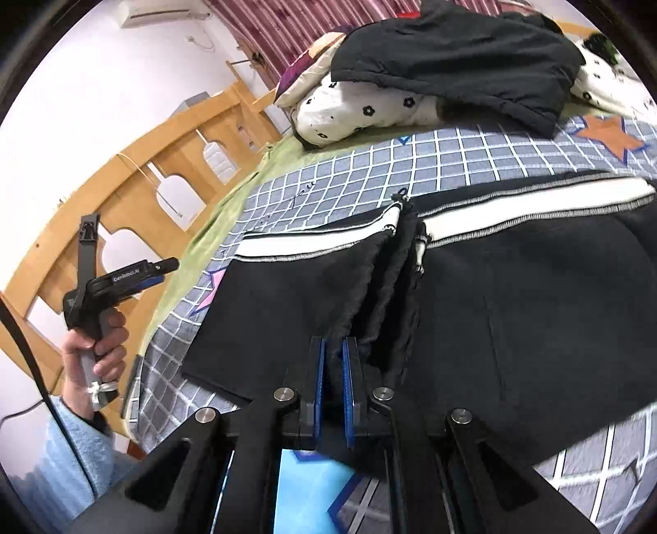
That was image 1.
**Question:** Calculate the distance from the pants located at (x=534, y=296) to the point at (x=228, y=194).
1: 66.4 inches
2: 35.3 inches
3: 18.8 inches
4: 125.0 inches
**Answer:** 2

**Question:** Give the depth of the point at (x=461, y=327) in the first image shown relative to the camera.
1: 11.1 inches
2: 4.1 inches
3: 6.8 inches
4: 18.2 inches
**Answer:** 3

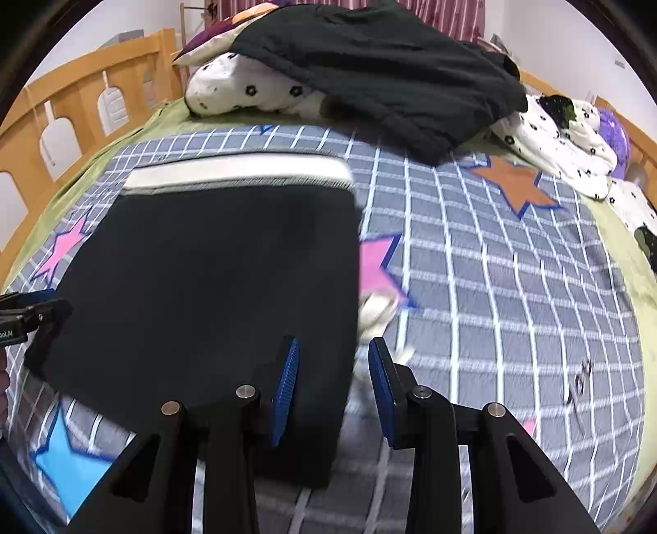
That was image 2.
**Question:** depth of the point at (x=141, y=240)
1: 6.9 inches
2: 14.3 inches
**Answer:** 1

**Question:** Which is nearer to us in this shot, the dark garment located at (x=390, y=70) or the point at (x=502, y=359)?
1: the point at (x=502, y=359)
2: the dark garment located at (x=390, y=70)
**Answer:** 1

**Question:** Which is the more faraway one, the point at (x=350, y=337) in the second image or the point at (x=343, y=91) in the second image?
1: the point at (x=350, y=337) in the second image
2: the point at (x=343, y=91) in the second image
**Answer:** 2

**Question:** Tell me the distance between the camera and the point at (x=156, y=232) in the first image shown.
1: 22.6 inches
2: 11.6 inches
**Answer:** 1

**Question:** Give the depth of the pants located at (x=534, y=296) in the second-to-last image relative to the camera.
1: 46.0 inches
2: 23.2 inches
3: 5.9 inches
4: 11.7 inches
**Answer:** 3

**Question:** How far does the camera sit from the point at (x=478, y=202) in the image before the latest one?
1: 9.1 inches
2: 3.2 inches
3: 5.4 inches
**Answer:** 1

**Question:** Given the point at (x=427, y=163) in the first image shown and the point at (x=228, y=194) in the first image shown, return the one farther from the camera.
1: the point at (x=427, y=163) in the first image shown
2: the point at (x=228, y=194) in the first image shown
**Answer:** 2

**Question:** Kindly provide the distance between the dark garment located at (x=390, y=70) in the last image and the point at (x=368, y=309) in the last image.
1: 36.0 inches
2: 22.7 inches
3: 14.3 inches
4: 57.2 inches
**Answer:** 3

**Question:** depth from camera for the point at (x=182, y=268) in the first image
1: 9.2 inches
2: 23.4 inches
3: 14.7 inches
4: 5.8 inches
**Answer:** 2

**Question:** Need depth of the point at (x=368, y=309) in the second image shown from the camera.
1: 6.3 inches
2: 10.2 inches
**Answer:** 1

